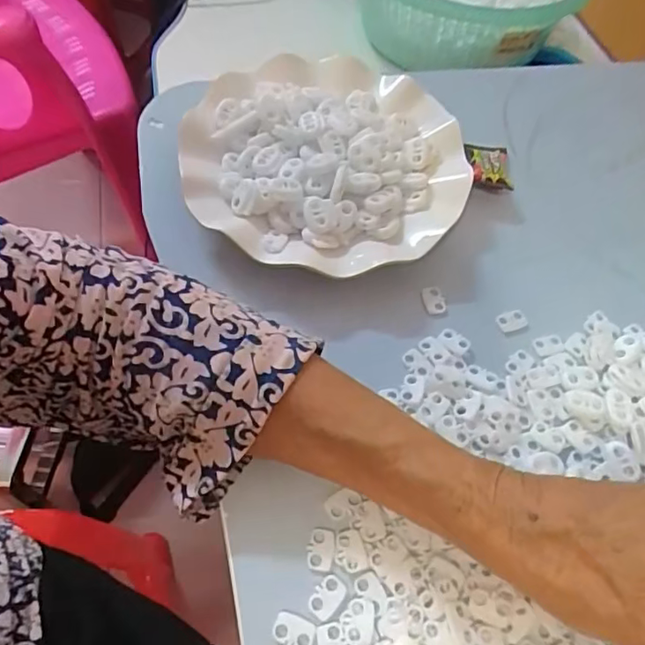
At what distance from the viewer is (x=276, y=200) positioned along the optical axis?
33.2 cm

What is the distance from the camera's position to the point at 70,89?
0.758 m

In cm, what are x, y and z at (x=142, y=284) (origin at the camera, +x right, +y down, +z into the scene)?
(-8.3, -1.8, 25.5)

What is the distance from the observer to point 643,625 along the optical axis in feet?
0.609

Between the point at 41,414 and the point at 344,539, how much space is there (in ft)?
0.541

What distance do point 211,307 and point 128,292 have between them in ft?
0.125

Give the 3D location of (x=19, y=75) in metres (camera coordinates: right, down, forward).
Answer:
(-0.389, -0.317, 0.708)

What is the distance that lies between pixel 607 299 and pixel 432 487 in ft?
0.669

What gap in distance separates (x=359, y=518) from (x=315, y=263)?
138 mm

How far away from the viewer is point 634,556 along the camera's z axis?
19.0 centimetres

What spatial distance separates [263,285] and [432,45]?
0.325 meters

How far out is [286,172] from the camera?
34.3cm

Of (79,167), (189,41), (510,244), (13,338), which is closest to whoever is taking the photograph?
(13,338)

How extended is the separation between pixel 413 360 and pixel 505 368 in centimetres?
5.3

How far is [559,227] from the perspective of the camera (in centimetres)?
37.7

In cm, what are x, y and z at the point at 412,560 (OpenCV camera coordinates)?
(4.2, 11.1, 25.7)

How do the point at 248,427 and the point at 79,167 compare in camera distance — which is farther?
the point at 79,167

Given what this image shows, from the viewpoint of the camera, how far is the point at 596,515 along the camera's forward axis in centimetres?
19.9

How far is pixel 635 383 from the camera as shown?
311mm

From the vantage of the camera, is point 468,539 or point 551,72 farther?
point 551,72

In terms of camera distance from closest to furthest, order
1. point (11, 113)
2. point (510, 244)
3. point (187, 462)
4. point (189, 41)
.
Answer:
point (187, 462)
point (510, 244)
point (189, 41)
point (11, 113)

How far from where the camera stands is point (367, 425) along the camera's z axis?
0.764 feet

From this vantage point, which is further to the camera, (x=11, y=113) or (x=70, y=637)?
(x=11, y=113)
